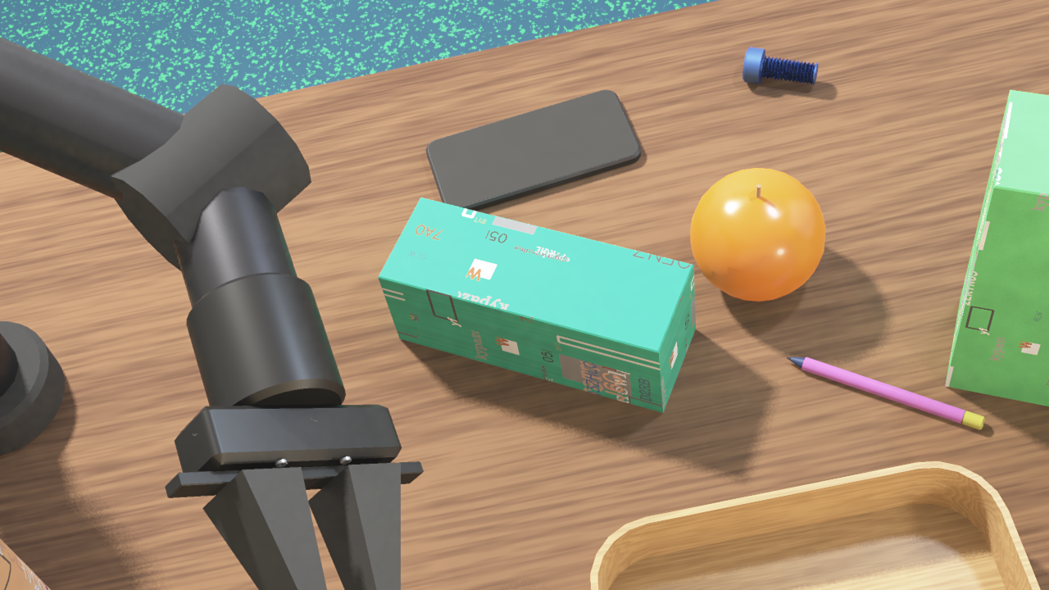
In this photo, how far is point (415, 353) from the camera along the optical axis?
0.909 m

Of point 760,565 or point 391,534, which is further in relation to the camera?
point 760,565

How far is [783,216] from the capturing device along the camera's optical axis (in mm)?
845

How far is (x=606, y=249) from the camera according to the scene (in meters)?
0.851

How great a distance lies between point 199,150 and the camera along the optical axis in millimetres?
660

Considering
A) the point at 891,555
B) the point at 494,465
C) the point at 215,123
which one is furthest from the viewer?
the point at 494,465

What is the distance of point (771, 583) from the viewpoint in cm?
79.0

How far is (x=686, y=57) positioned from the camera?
1027 millimetres

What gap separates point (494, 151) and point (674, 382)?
0.735 ft

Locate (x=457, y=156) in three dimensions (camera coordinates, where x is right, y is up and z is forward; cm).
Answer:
(-4.7, 9.7, 98.9)

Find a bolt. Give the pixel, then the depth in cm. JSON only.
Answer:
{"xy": [776, 68], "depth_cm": 98.9}

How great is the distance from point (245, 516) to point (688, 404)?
352 millimetres

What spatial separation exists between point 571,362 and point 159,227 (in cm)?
28.3

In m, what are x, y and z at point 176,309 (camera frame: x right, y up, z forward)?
(-0.234, -0.010, 0.952)

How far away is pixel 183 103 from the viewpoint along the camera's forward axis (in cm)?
222.9

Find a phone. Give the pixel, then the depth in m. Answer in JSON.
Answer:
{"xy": [533, 152], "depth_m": 0.983}

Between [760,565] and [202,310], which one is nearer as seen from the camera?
[202,310]

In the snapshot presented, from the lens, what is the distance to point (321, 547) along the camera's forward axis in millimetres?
839

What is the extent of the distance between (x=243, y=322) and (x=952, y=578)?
418mm
